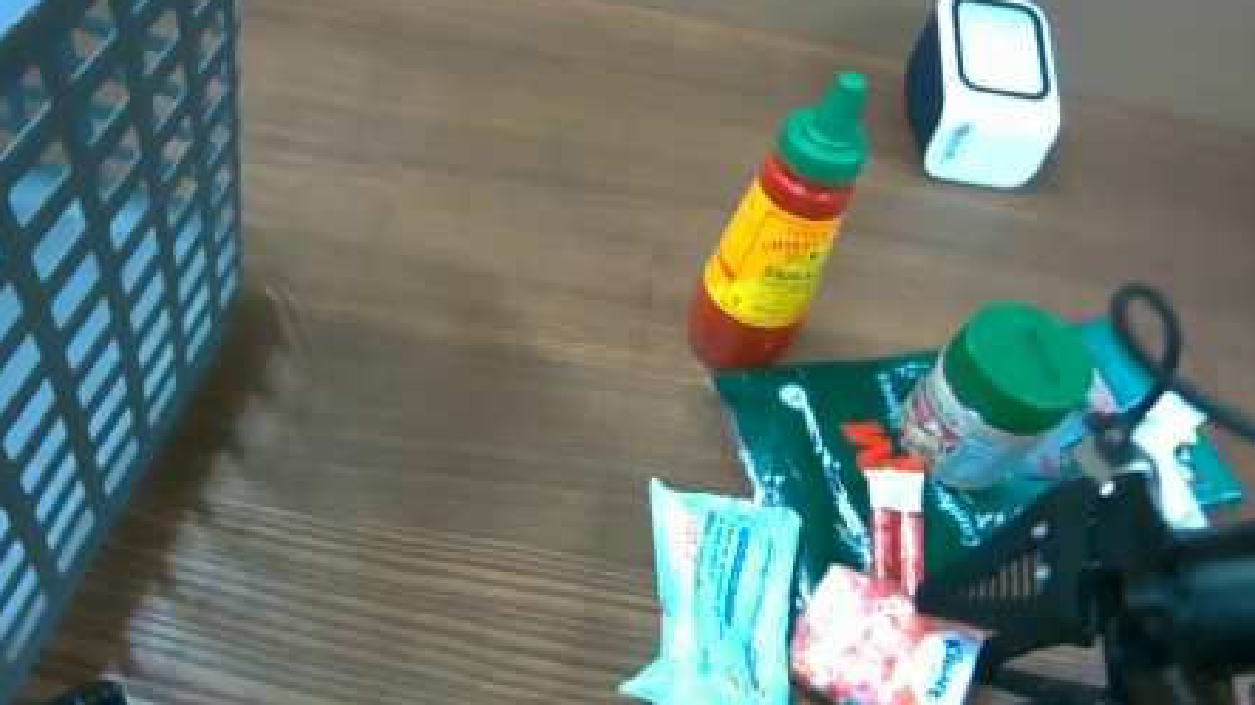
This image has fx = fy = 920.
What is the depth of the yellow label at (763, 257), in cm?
47.3
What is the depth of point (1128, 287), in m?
0.64
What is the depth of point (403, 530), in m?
0.44
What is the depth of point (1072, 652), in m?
0.46
